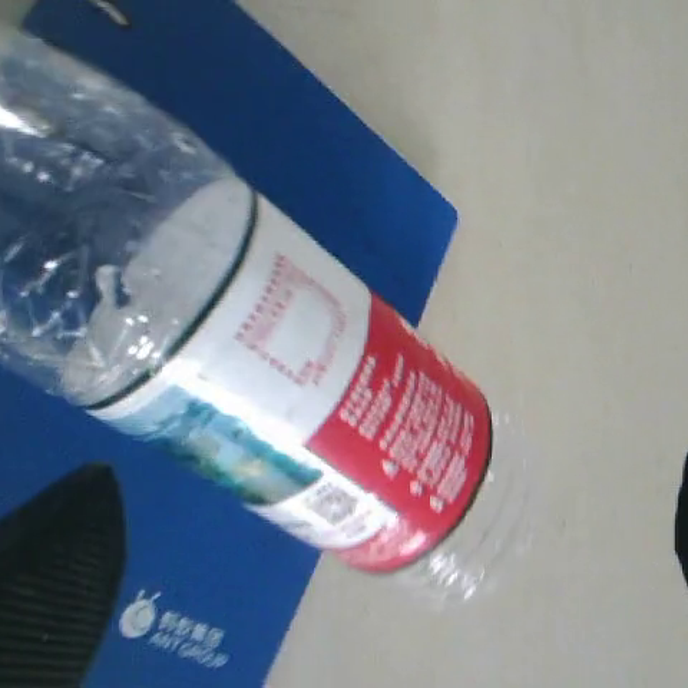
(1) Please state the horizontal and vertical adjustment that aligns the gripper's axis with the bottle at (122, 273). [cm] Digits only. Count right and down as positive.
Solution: -5.1, -3.4
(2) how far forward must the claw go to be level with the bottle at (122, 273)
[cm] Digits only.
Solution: 2.3
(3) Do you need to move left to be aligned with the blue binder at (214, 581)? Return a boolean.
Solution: true
